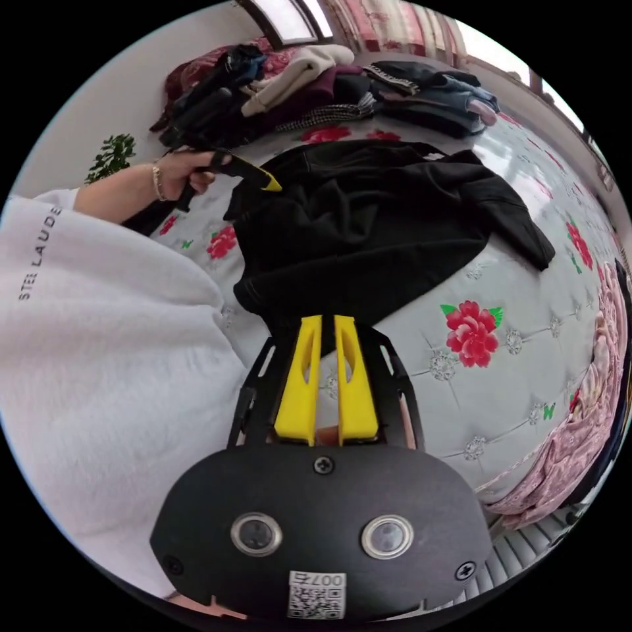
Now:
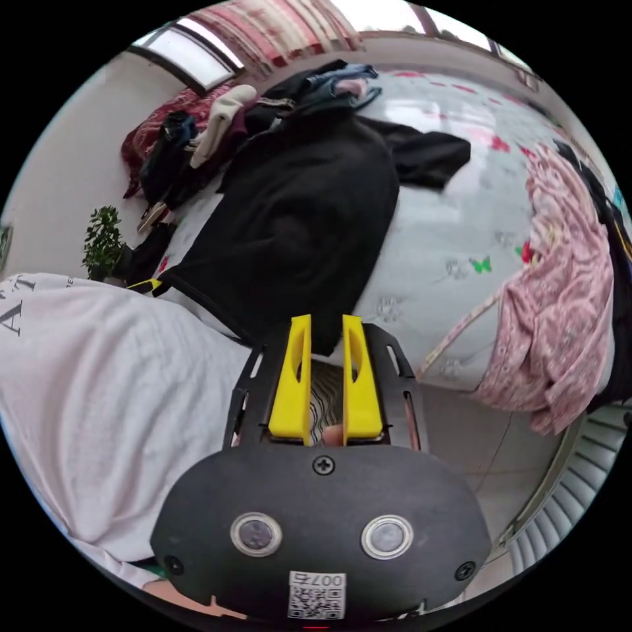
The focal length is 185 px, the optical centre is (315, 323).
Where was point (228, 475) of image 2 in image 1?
on the gripper
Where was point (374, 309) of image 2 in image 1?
[463, 444]
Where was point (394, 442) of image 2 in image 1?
on the gripper
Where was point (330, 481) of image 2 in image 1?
on the gripper
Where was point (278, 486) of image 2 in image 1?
on the gripper
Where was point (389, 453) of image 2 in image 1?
on the gripper
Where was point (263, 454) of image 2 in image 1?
on the gripper
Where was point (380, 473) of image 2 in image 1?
on the gripper
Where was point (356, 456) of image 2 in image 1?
on the gripper
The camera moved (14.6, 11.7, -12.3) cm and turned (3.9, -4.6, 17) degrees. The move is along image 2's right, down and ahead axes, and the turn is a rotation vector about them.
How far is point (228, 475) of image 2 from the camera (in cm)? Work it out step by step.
Same point in image 1: it moves with the camera, so can't triangulate
Depth by eye ≈ 4.0 cm
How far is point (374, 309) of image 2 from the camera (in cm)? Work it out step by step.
Same point in image 1: (463, 444)
Lens distortion: too large to triangulate
Depth by eye ≈ 25.1 cm
